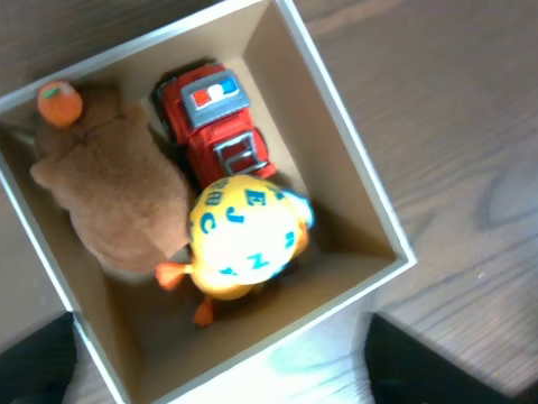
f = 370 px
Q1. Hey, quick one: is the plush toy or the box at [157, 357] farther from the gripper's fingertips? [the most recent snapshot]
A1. the box

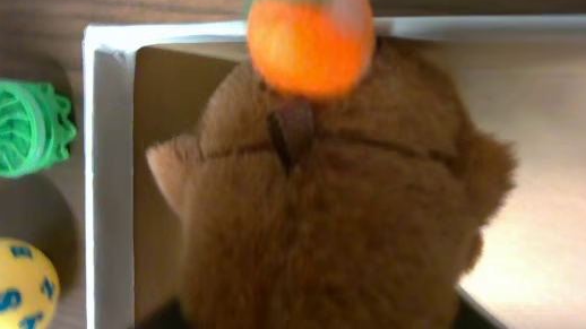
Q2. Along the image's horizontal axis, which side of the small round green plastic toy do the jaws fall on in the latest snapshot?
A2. right

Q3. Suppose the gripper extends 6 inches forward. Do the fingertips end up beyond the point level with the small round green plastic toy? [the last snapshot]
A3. yes

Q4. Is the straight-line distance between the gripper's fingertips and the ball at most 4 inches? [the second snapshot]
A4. no

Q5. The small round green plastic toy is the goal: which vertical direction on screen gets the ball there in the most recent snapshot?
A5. up

